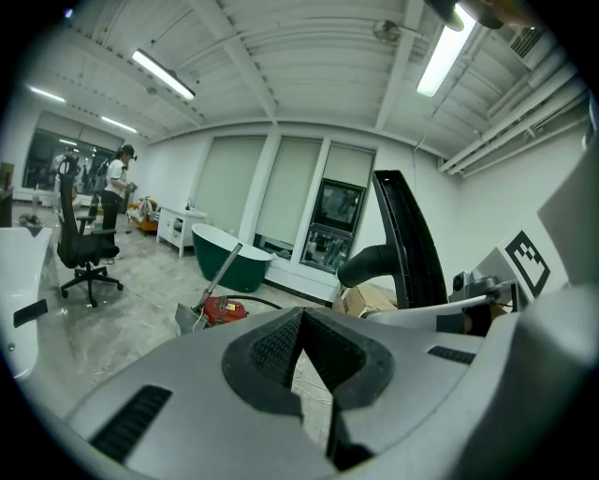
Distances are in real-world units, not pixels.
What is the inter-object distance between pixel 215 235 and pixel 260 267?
0.978 metres

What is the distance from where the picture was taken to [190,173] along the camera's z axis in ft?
8.110

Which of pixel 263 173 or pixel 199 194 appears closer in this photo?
pixel 263 173

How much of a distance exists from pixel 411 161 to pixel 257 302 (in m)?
2.949

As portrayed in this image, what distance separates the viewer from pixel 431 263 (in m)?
0.119

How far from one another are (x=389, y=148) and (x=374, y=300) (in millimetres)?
2156

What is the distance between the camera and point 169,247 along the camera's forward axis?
6.863 ft

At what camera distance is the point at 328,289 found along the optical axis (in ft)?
6.417

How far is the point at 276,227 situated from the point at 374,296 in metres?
1.760

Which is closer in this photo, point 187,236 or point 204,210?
point 187,236

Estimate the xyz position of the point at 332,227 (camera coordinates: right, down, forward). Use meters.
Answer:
(0.486, -0.152, 2.196)

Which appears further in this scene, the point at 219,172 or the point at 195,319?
the point at 219,172

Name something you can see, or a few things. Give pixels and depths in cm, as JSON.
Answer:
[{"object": "silver wand", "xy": [225, 266], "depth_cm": 67.2}, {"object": "nozzle", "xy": [408, 245], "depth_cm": 14.2}, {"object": "vacuum", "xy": [222, 310], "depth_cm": 70.8}]

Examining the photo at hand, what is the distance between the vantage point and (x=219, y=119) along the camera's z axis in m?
2.159

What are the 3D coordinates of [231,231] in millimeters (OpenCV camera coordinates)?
(-1236, -103, 2340)

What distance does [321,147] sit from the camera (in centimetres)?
200.3

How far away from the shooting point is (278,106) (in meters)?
1.830

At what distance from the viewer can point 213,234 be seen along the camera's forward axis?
2026 millimetres
